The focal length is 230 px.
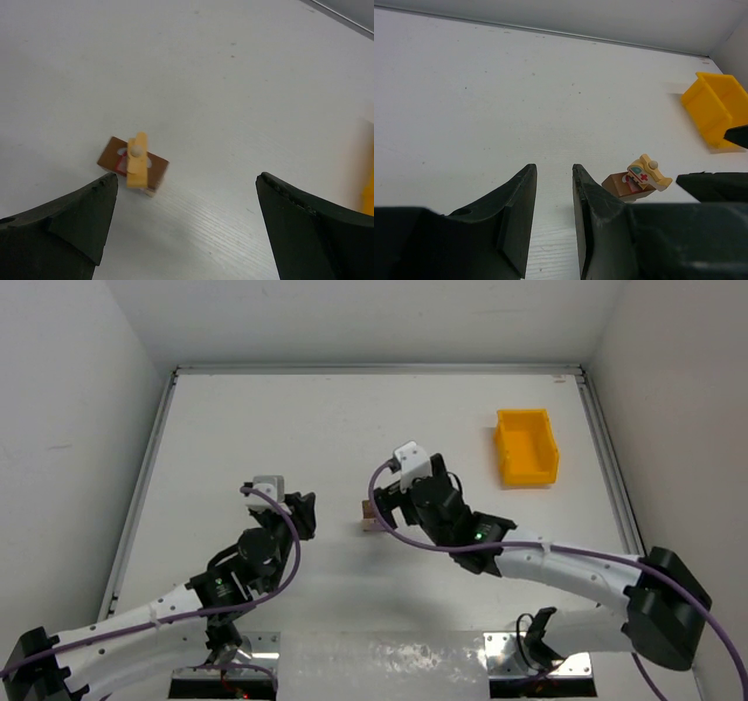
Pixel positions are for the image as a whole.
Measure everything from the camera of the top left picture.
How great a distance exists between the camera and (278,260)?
11.5 cm

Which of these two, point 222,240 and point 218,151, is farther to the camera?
point 218,151

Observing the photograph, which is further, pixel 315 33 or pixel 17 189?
pixel 315 33

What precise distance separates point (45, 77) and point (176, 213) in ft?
0.879

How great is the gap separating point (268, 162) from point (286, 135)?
0.057 metres

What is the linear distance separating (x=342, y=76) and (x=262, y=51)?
0.153 m

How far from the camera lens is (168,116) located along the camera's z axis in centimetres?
33.6

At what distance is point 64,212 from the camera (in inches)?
3.36

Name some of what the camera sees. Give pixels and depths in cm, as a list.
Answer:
- dark brown block (120, 159): 20.7 cm

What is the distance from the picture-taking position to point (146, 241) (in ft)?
0.925

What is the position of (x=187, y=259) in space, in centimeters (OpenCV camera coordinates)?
(-0.3, 14.6, 28.2)

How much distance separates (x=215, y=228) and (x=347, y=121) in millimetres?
284

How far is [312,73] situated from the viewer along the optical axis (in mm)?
399

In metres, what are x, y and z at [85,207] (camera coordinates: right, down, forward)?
(-0.047, 0.029, 0.102)

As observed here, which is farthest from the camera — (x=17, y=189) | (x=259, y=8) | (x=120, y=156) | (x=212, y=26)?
(x=259, y=8)

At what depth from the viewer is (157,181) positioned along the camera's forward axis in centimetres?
20.6

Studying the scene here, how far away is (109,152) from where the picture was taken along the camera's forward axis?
0.681 ft

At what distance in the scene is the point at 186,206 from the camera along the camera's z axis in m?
0.302
